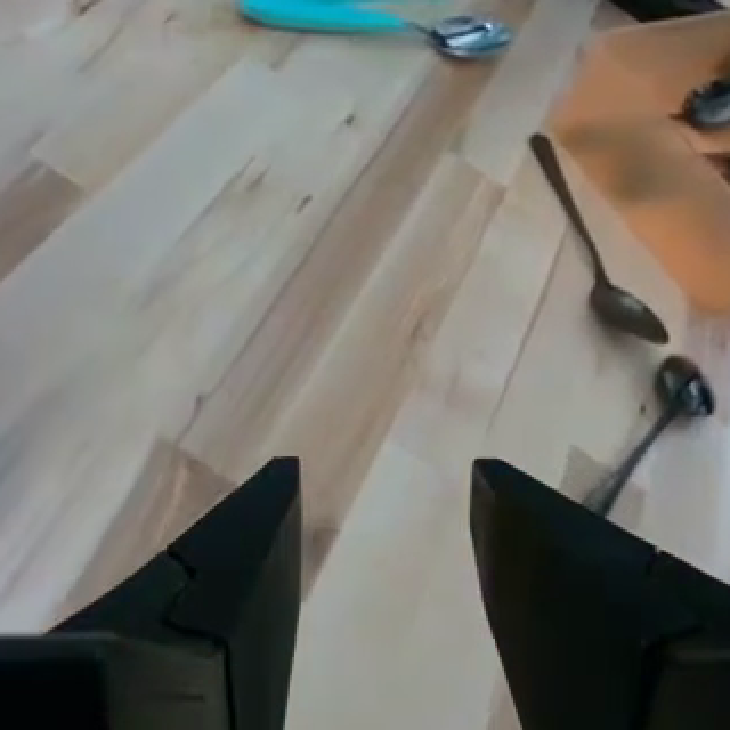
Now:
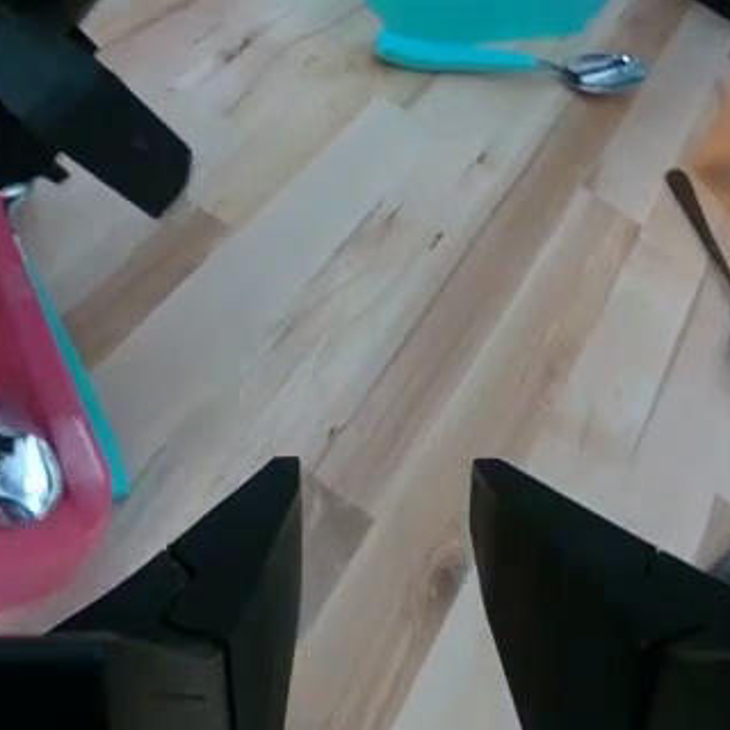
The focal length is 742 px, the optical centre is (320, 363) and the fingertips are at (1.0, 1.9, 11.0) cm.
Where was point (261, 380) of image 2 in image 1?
[121, 350]
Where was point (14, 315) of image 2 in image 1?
out of view
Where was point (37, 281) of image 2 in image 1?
out of view
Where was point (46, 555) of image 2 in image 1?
out of view
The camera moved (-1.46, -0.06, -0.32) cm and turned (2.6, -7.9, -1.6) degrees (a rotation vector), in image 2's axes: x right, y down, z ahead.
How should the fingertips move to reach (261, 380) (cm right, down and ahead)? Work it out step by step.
Same point in image 1: (121, 350)
Lens distortion: small
Without the rotation = (121, 350) rotated by (-2.6, 7.9, 1.6) degrees = (227, 380)
Disparity in x = 227 - 261 = -34 px
Pixels from centre = 227 - 320 = -93 px
Depth = (focal length * move right - pixels from centre * move ahead) / disparity = (742 * (-1.46) - (-93) * (-0.32)) / (-34) = (-1083.32 - 29.76) / (-34) = -1113.08 / (-34) = 32.7 cm
Right of the camera = (x - centre x) * depth / focal length = (261 - 320) * 32.7 / 742 = -2.6 cm
Down from the camera = (y - centre y) * depth / focal length = (380 - 363) * 32.7 / 742 = 0.7 cm
Offset = (right, down, depth) - fingertips = (-2.6, 0.7, 32.7) - (1.0, 1.9, 11.0) = (-3.6, -1.2, 21.7) cm
Would closing now pinch that exact spot? no
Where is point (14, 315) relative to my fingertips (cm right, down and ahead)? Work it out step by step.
Same point in image 1: out of view, so can't triangulate
Depth by eye ≈ 29.6 cm
Right of the camera = (x - centre x) * depth / focal length = (14 - 320) * 29.6 / 742 = -12.2 cm
Down from the camera = (y - centre y) * depth / focal length = (315 - 363) * 29.6 / 742 = -1.9 cm
Offset = (right, down, depth) - fingertips = (-12.2, -1.9, 29.6) - (1.0, 1.9, 11.0) = (-13.2, -3.8, 18.6) cm
Would closing now pinch that exact spot? no
